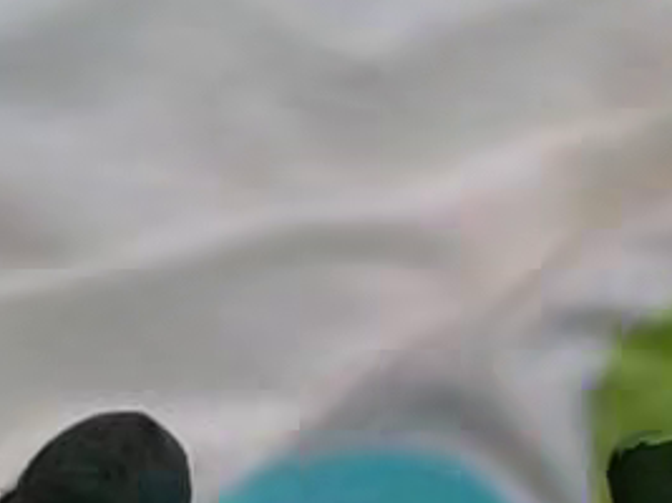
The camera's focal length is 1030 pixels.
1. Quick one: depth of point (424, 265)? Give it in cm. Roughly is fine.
roughly 16 cm
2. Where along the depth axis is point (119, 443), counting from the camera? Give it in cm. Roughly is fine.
roughly 9 cm
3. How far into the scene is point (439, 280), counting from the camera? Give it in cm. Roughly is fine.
roughly 16 cm
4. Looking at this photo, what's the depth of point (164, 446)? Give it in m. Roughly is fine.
roughly 0.09 m
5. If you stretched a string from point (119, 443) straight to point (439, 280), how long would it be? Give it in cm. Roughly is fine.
roughly 8 cm
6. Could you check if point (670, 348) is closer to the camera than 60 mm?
no
